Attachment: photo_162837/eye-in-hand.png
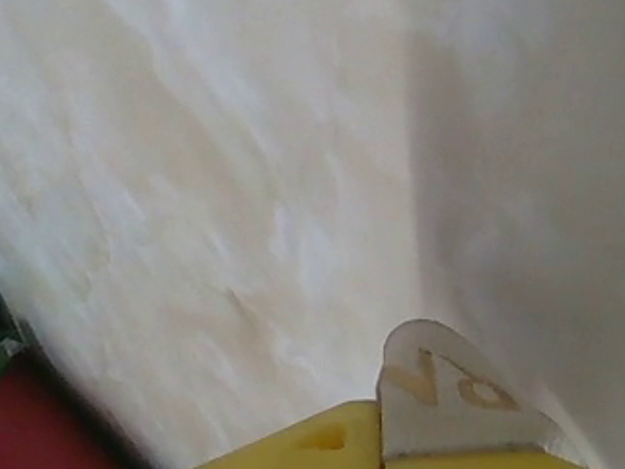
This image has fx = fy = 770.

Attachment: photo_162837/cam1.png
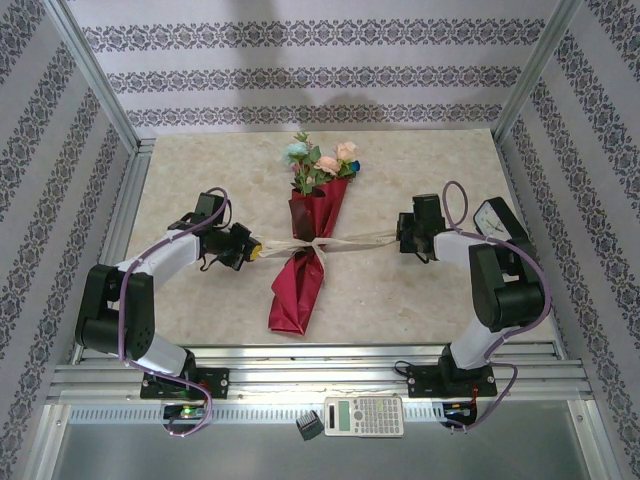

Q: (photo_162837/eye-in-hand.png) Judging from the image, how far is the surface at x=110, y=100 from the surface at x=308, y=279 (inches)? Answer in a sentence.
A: Taking depth into account, the surface at x=110, y=100 and the surface at x=308, y=279 are 2.0 in apart.
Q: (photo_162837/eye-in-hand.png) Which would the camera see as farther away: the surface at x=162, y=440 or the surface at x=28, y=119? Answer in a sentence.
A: In terms of distance to the camera, between the surface at x=162, y=440 and the surface at x=28, y=119 the larger belongs to the surface at x=162, y=440.
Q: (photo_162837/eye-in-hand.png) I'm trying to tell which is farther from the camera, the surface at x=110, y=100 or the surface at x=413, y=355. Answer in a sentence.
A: Of the surface at x=110, y=100 and the surface at x=413, y=355, the one with the larger depth is the surface at x=110, y=100.
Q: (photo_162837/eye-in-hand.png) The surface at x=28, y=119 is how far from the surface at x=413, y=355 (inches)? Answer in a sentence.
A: Taking depth into account, the surface at x=413, y=355 and the surface at x=28, y=119 are 4.7 in apart.
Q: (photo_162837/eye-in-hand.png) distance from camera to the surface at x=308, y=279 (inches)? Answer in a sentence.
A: The scene depth at the surface at x=308, y=279 is 5.1 in.
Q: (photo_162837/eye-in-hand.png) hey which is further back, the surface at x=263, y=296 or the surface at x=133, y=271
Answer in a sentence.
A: Seen from the camera, of the surface at x=263, y=296 and the surface at x=133, y=271 the further one is the surface at x=133, y=271.
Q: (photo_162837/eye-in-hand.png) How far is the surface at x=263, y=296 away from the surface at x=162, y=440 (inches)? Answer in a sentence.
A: The surface at x=162, y=440 lies at a distance from the surface at x=263, y=296 of about 4.8 in.
